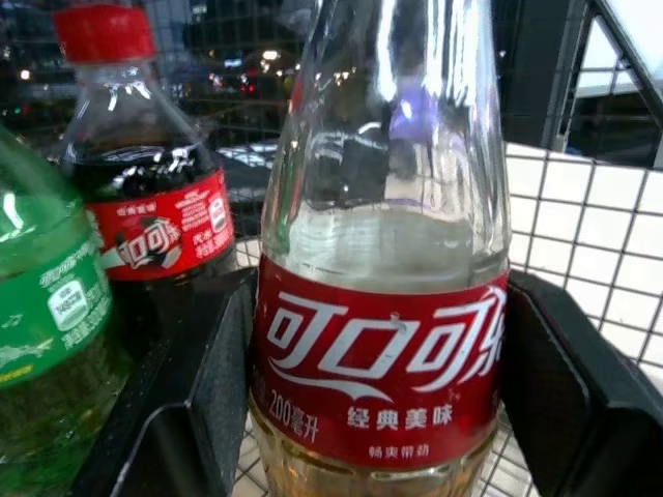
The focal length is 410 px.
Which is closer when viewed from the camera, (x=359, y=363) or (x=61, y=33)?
(x=359, y=363)

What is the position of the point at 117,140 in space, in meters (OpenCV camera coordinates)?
(-0.075, -0.039, 0.141)

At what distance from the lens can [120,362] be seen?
0.475ft

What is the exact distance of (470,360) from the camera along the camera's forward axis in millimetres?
69

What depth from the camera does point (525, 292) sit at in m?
0.076

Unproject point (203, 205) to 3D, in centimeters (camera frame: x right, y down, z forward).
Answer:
(-5.0, -1.8, 15.6)

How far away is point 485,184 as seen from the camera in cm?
7.0

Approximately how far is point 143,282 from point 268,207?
0.325 feet

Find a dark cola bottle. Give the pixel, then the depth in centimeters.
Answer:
(155,218), 14.5 centimeters

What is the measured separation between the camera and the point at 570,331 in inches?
2.59

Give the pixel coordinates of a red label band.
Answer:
(384, 362)

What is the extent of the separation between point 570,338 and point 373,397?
0.033 m

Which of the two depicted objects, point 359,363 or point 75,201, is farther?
point 75,201

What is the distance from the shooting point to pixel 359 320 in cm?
6.6

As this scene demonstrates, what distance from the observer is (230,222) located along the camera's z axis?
180 millimetres

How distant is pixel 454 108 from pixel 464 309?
0.112 ft

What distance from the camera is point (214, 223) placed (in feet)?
0.539
